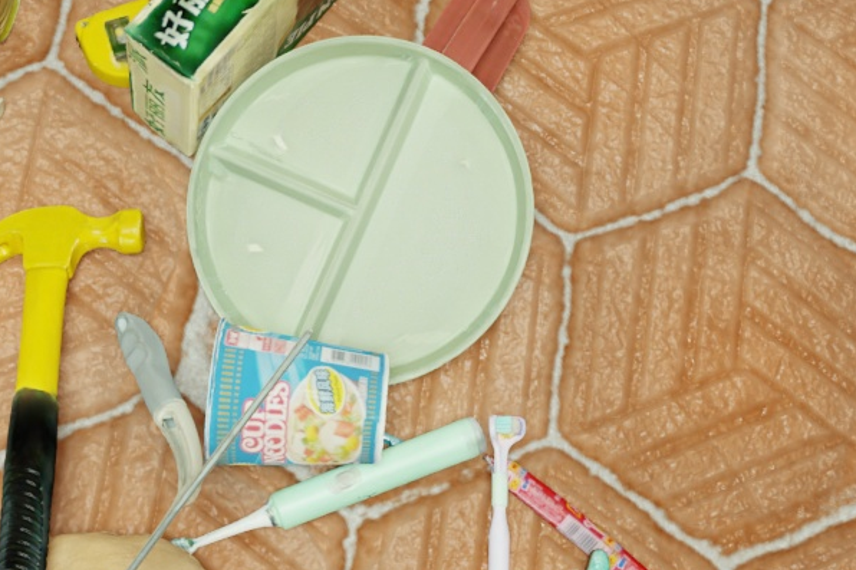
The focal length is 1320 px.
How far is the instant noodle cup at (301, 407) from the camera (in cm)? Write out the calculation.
Endpoints: (207, 394), (386, 394)
True size ≈ 11.4 cm
Size in pixels = 386 − 207 = 179 px
Distance from the camera = focal length × true size / size in pixels = 1320 × 11.4 / 179 = 84.1 cm
